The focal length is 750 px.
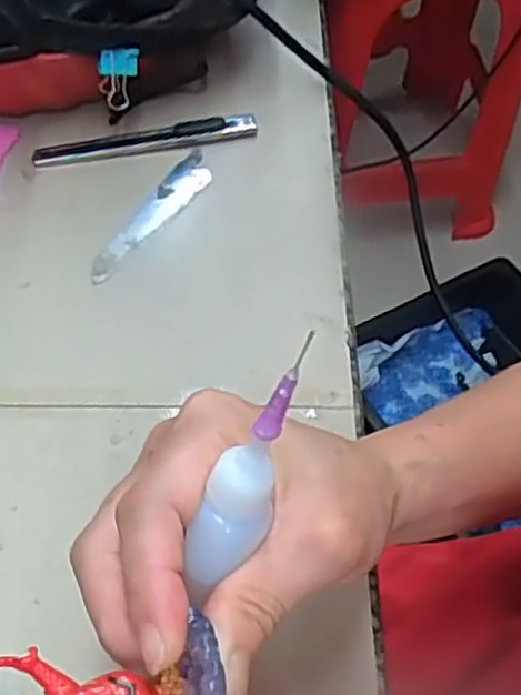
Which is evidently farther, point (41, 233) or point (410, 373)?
point (410, 373)

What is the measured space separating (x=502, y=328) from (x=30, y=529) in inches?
38.80

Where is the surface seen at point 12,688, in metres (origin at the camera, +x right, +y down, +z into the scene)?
(-0.096, 0.133, 0.266)

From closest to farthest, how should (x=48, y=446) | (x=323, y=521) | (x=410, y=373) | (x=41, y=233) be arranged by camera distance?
(x=323, y=521), (x=48, y=446), (x=41, y=233), (x=410, y=373)

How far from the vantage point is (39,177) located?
438 millimetres

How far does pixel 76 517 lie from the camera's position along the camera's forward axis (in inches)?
12.44

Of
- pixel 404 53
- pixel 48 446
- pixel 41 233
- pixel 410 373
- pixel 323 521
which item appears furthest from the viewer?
pixel 404 53

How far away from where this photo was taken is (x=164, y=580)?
181 mm

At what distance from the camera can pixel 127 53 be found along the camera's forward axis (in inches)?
16.64

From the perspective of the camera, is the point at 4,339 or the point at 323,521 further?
the point at 4,339

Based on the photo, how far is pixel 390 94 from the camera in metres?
1.630

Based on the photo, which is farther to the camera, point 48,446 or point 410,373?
point 410,373

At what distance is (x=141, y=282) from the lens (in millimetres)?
397

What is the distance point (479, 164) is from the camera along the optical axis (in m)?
1.349

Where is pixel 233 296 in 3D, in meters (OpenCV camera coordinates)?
(-0.015, -0.023, 0.399)

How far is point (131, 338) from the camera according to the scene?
1.226ft

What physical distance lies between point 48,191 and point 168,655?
1.050 ft

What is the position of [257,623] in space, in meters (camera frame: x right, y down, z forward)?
(0.000, 0.074, 0.195)

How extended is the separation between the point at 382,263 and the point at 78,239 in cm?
117.2

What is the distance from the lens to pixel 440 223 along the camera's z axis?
4.581 ft

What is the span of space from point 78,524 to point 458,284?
0.906 m

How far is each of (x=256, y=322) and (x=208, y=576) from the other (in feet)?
0.656

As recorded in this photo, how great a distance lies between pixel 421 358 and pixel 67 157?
0.796 meters
